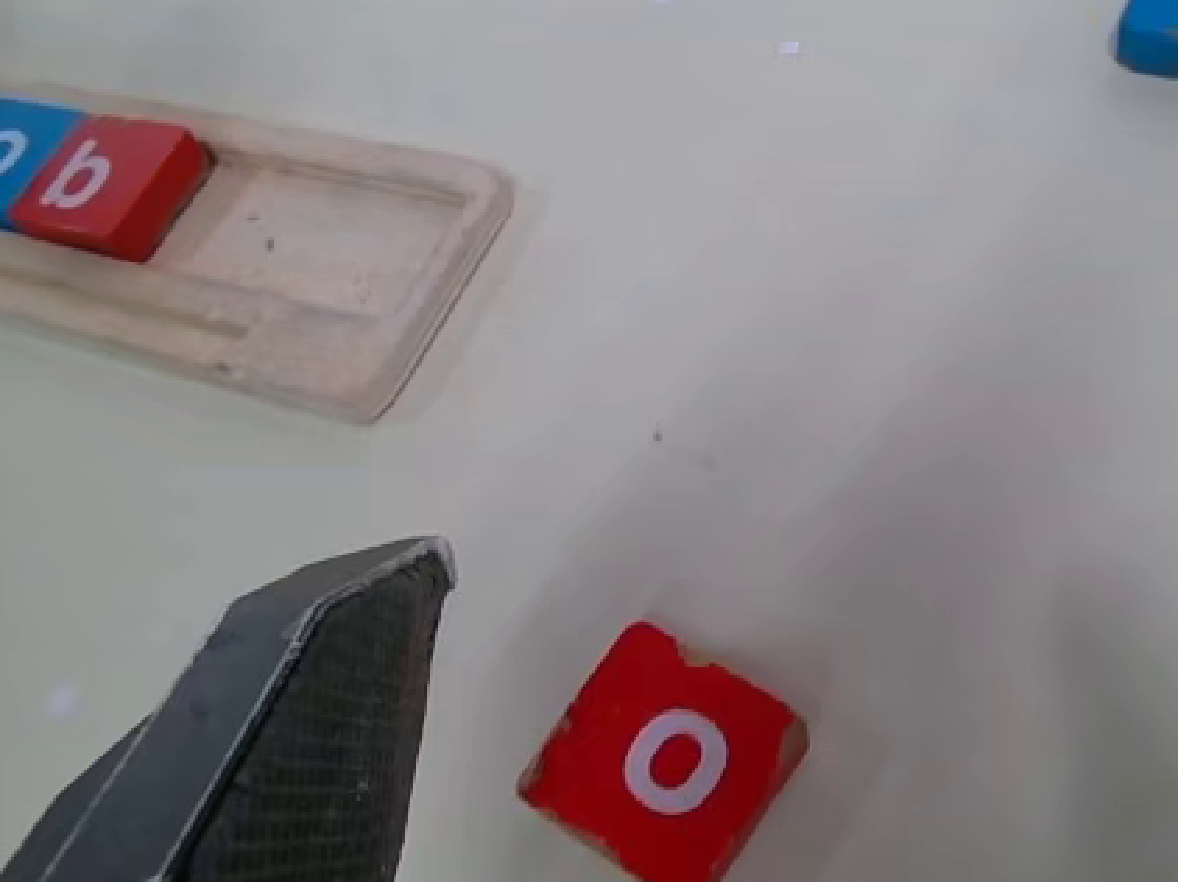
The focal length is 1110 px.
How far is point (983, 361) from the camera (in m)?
0.18
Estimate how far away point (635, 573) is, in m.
0.17
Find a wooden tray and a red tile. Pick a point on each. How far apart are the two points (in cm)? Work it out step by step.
Wooden tray: at (316, 266), depth ≈ 22.4 cm
Red tile: at (110, 191), depth ≈ 22.7 cm
Offset across the image ≈ 4.8 cm
Depth offset = 22.7 - 22.4 = 0.3 cm
Total distance = √(offset across the image² + depth offset²) = √(4.8² + 0.3²) = 4.8 cm
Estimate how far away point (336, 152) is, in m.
0.24
